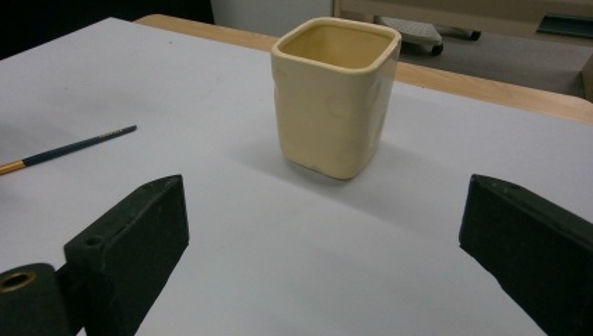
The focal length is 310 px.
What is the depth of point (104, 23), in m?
0.578
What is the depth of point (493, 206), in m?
0.082
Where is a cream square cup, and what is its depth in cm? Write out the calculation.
Location: (334, 56)
Opposite edges: (310, 168), (342, 20)
Apparent size = sqrt((342 - 310)^2 + (168 - 20)^2) = 151 px
Real size ≈ 12.7 cm
Distance from the camera = focal length * real size / apparent size = 310 * 12.7 / 151 = 26.1 cm
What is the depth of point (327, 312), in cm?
19.3
